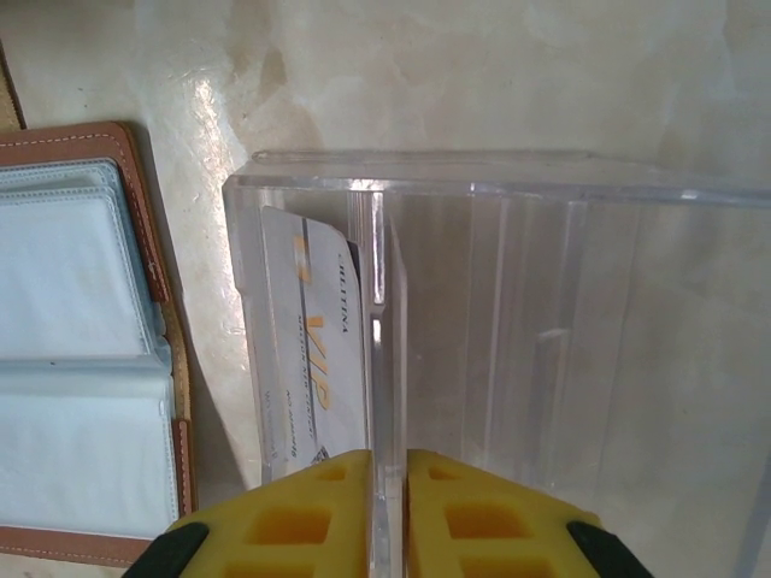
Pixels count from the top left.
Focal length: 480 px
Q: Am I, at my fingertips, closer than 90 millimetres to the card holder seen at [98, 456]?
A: No
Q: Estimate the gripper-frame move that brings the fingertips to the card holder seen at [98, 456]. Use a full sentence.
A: Using the gripper's own axes, the move from the fingertips to the card holder seen at [98, 456] is 106 millimetres left, 56 millimetres down and 61 millimetres forward.
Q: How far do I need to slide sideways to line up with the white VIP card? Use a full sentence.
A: The side-to-side move that centers the gripper on the white VIP card is 21 millimetres left.
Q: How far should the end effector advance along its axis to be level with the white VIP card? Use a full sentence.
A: The axial distance from the jaws to the white VIP card is 35 millimetres.
